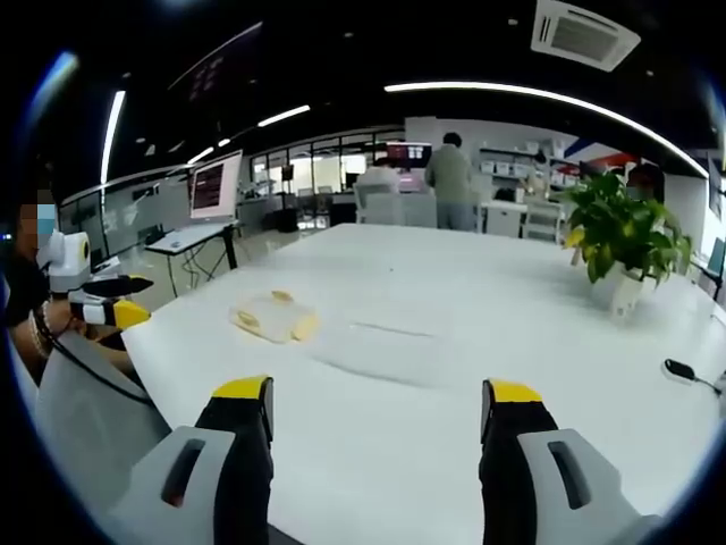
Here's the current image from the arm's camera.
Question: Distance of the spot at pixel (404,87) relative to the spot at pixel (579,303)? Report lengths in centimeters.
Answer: I'd say 447.2 cm.

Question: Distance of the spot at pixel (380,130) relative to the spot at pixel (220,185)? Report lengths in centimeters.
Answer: I'd say 585.8 cm.

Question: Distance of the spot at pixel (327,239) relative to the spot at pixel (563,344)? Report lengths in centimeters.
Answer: I'd say 93.2 cm.

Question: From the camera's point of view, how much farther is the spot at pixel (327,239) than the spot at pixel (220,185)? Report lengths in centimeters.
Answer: By about 33.4 cm.

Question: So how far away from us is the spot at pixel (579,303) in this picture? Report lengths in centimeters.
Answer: Close to 42.3 cm.

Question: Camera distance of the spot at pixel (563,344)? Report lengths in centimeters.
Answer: I'd say 31.2 cm.

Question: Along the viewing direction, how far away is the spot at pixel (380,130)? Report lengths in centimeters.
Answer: About 537.3 cm.

